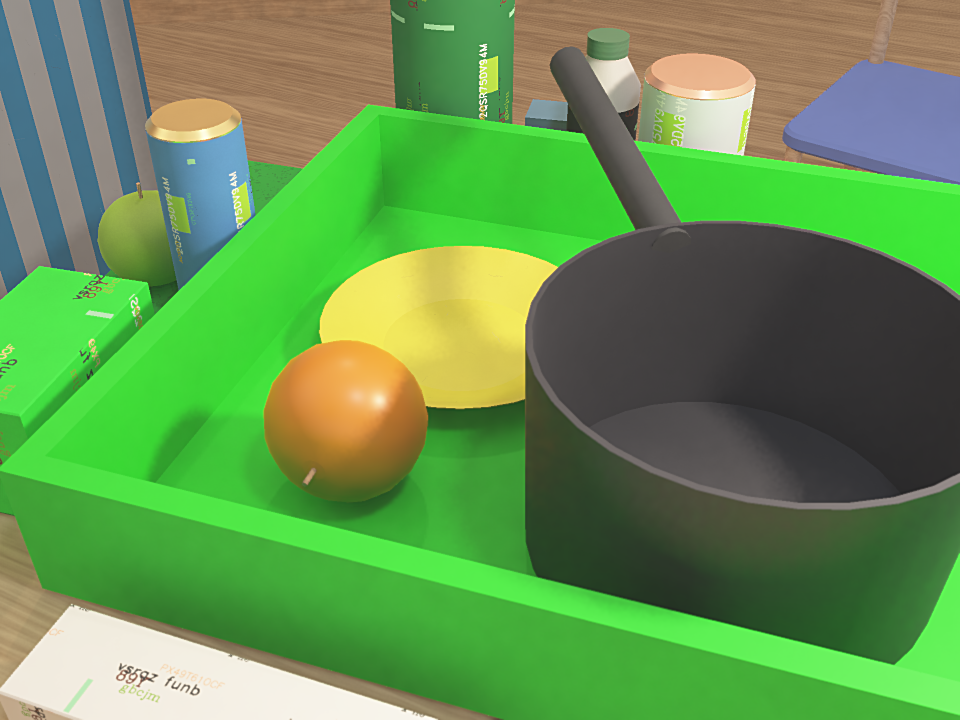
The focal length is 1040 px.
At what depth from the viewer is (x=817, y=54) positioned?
10.662ft

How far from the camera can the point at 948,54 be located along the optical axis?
3251 millimetres

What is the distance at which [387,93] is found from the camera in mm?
3002

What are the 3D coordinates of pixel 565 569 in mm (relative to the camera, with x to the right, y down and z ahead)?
(36, 89, 442)

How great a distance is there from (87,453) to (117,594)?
65 mm

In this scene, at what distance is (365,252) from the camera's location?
71.7cm

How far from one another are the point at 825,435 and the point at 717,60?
29.6 cm

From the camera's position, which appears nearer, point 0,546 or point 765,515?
point 765,515

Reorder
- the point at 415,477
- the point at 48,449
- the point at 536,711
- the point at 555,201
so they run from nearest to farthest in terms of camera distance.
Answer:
1. the point at 536,711
2. the point at 48,449
3. the point at 415,477
4. the point at 555,201

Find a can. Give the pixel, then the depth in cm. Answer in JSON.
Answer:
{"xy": [200, 179], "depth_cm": 58.0}

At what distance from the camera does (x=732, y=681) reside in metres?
0.369

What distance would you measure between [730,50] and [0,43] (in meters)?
2.763

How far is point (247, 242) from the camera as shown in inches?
23.12

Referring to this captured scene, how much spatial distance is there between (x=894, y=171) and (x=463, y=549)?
1374mm

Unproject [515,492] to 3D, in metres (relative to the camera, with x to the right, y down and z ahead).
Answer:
(0.018, 0.068, 0.529)

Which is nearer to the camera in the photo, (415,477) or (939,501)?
(939,501)

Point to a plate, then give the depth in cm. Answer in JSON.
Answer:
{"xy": [445, 319], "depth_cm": 64.6}

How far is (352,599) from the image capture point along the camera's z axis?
1.351ft

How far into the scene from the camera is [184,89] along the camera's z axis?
3024mm
